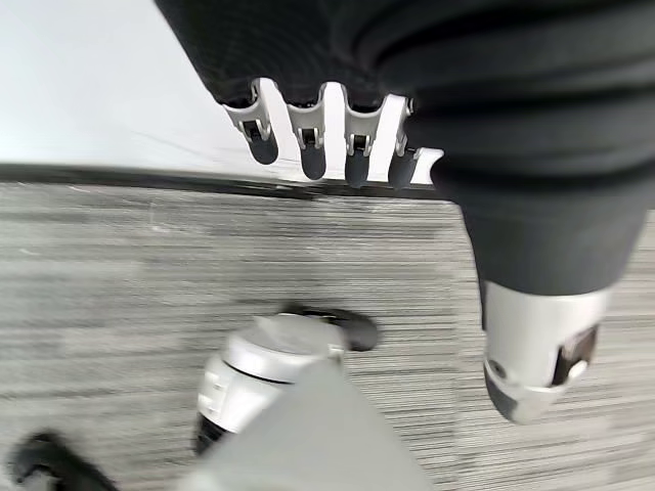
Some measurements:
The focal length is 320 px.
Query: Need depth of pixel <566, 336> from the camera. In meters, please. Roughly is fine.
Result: Roughly 0.07 m from the viewpoint.
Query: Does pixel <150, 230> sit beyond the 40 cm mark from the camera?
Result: Yes.
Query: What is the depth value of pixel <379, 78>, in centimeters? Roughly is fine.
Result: 7 cm from the camera.
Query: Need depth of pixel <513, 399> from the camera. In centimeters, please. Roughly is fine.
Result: It's roughly 13 cm from the lens.
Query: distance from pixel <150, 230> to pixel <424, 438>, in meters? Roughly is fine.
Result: That's roughly 0.59 m.
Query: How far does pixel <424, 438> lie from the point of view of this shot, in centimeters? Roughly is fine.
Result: Looks like 57 cm.
